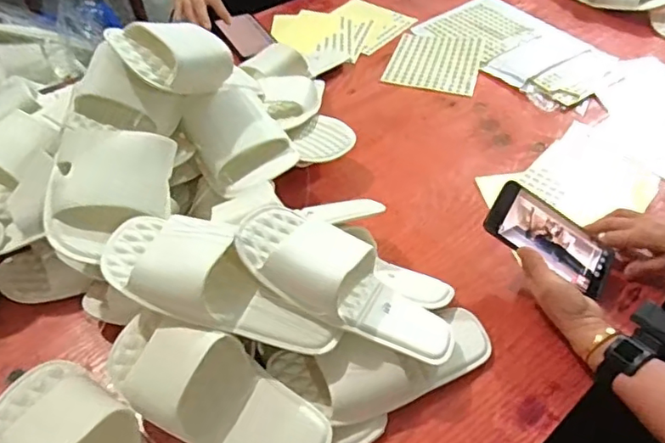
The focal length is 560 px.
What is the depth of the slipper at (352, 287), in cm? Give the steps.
Opposite edges: (238, 226), (454, 340)
True span across the line of sight ≈ 23.8 cm
Span in the image = √((454 − 238)² + (340 − 226)²) = 244 px
Depth = focal length × true span / span in the image = 560 × 23.8 / 244 = 54.6 cm
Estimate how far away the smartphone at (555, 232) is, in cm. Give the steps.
Opposite edges: (493, 201), (607, 276)
True span across the line of sight ≈ 16.0 cm
Span in the image = √((607 − 493)² + (276 − 201)²) = 136 px
Depth = focal length × true span / span in the image = 560 × 16.0 / 136 = 65.9 cm
